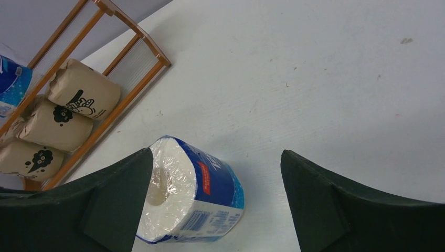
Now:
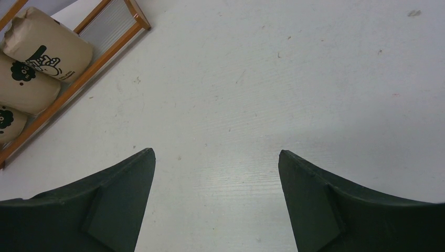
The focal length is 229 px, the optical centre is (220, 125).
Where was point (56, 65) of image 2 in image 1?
[90, 105]
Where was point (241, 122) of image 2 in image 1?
[257, 147]
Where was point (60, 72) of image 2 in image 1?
[93, 111]
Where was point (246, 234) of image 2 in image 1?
out of view
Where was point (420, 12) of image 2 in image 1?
[411, 39]
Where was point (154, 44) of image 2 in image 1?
[173, 81]
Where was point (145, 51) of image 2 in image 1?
[166, 87]
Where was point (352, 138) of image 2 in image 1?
[362, 158]
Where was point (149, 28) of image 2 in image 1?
[170, 65]
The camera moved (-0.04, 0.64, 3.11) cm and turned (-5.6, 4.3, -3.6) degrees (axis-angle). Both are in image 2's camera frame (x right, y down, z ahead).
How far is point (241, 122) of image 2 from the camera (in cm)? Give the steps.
Match in image 1: (257, 147)
Lens distortion: small
Corrected for the turn = (257, 147) rotated by (5.6, -4.3, 3.6) degrees = (239, 126)
Shift in y = 126 - 122 = 4 px, too small to triangulate
Estimated depth ≈ 29.2 cm
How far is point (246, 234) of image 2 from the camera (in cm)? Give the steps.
Match in image 1: out of view, so can't triangulate
Estimated depth ≈ 24.5 cm
